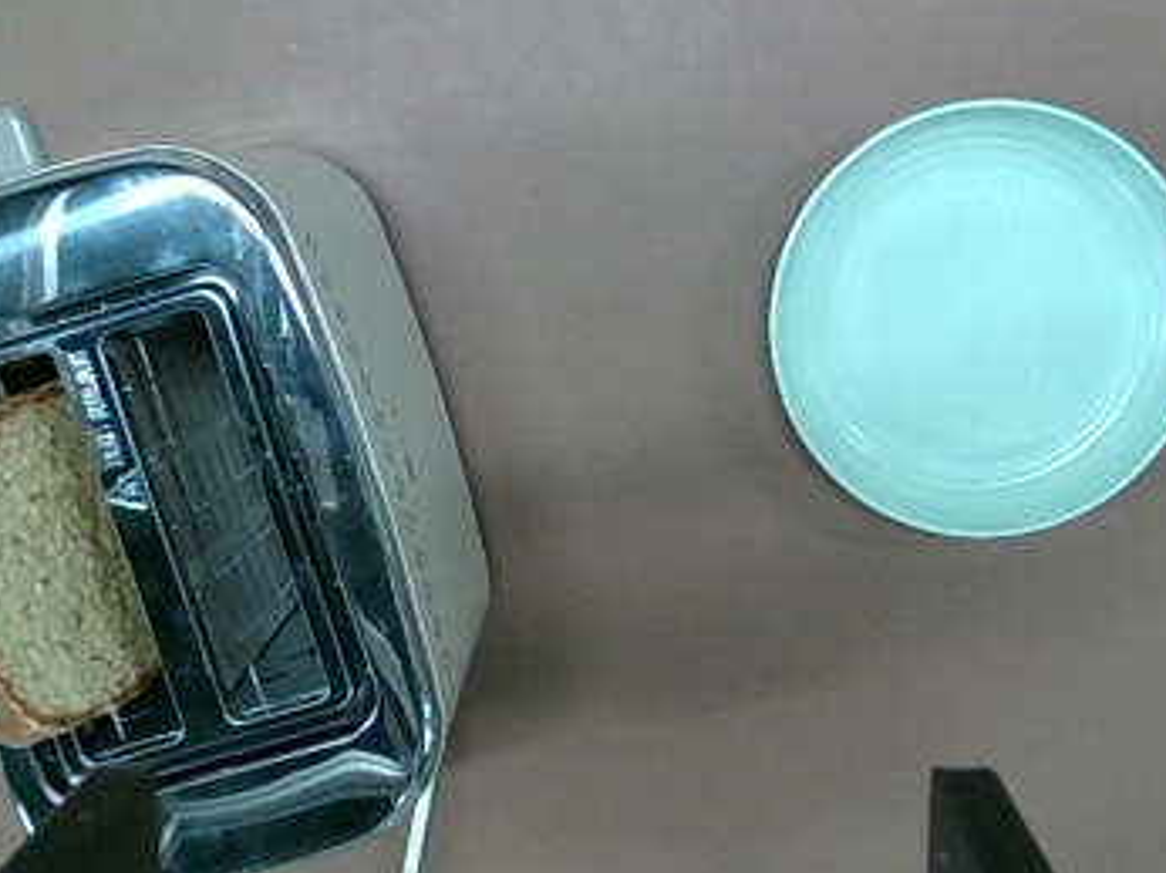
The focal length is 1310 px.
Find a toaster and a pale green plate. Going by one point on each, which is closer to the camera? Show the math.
Toaster: at (210, 305), depth ≈ 42.2 cm
Pale green plate: at (992, 305), depth ≈ 60.2 cm
Depths: 42.2 < 60.2
Answer: toaster
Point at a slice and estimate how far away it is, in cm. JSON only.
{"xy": [8, 557], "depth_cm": 40.4}
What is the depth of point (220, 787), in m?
0.440
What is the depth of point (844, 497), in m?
0.617
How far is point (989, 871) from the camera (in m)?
0.124
